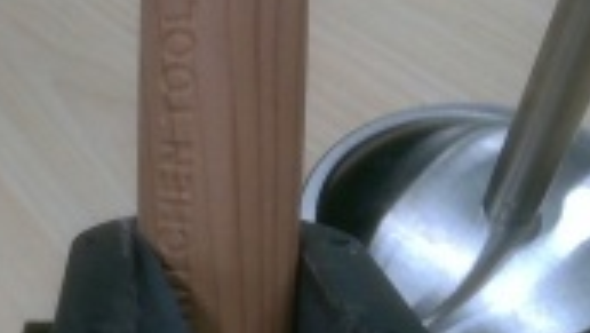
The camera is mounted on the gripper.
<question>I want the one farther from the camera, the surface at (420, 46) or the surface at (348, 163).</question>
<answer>The surface at (420, 46).</answer>
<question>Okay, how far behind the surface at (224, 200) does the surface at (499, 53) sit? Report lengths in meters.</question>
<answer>0.293 m.</answer>
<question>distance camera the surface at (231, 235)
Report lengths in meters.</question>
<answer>0.087 m.</answer>
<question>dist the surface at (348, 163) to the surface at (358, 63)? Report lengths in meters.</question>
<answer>0.069 m.</answer>
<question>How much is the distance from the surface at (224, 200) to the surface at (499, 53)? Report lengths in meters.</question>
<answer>0.314 m.</answer>
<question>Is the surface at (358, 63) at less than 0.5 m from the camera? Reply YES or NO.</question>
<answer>YES.</answer>
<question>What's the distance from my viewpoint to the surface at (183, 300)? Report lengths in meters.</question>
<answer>0.088 m.</answer>
